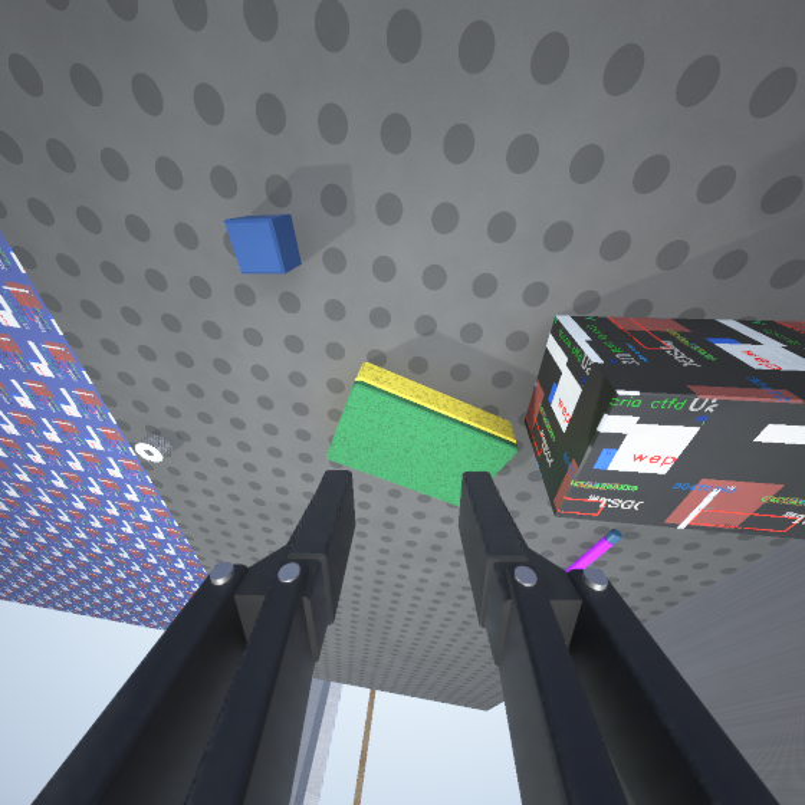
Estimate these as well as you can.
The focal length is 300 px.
- Does the end effector need a leftward or rightward shift to align with the pen?
= right
- Along the approach direction, how far is the pen past the fingertips in cm? Leave out the unit.
= 12.0
- If I'm looking through this camera, how far away is the box at x=673, y=423 in cm? Leave out the unit.
= 10.7
